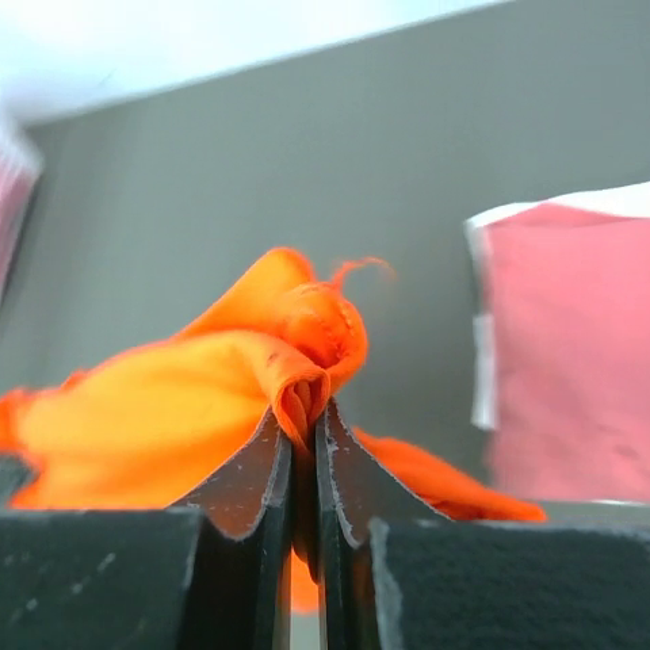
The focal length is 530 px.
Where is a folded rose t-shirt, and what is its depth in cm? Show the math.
Position in the image: (619, 352)
Edge pixels: (618, 217), (618, 499)
Apparent span = 499 - 217 = 282 px
True span ≈ 19.3 cm
Depth = focal length × true span / apparent span = 530 × 19.3 / 282 = 36.3 cm
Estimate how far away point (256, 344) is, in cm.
15.0
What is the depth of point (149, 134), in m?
0.663
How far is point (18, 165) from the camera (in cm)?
72.3
